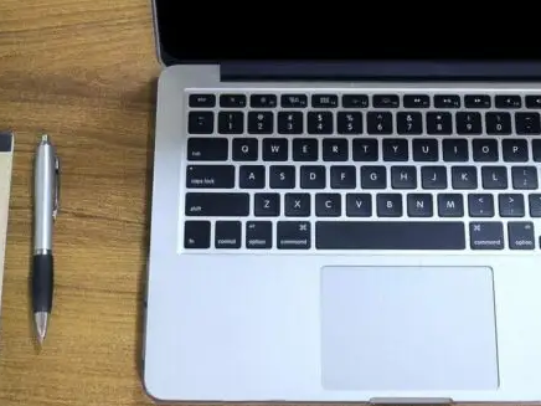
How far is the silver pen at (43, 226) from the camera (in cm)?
64.0
